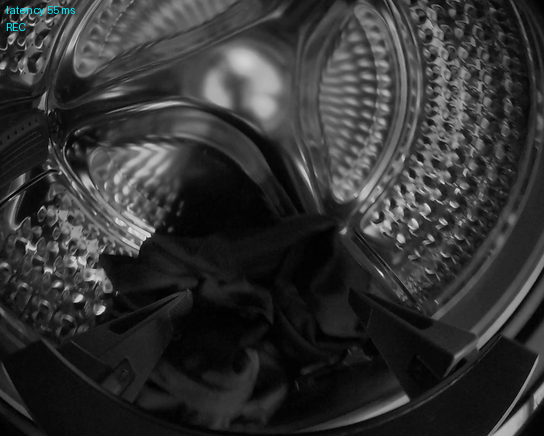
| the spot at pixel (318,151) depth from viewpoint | 18 cm. |
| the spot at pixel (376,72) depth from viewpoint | 16 cm. |
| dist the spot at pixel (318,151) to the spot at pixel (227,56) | 14 cm. |
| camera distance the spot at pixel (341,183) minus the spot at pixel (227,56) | 14 cm. |
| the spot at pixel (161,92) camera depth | 11 cm. |
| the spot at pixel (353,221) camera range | 26 cm. |
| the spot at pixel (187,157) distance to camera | 15 cm. |
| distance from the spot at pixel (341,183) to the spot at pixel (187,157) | 20 cm. |
